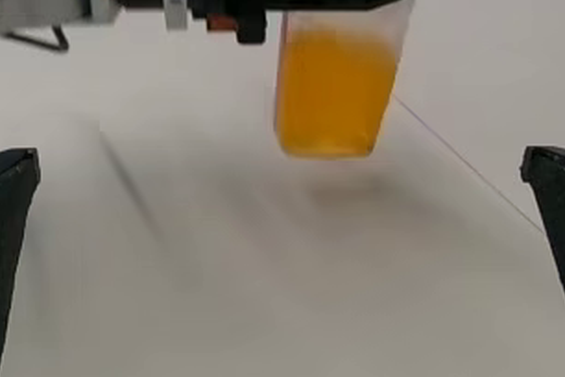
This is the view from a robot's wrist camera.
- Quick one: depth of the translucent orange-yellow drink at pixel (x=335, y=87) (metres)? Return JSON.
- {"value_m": 0.347}
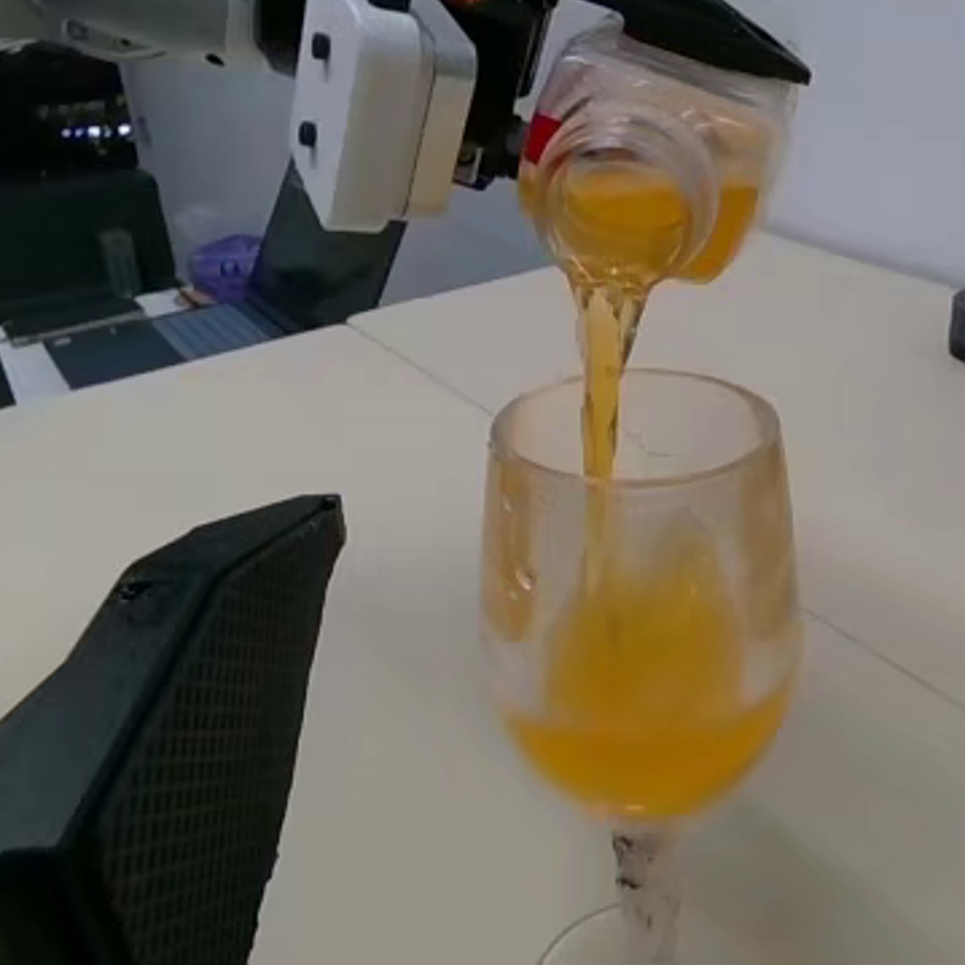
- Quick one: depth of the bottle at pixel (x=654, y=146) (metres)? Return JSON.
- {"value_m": 0.225}
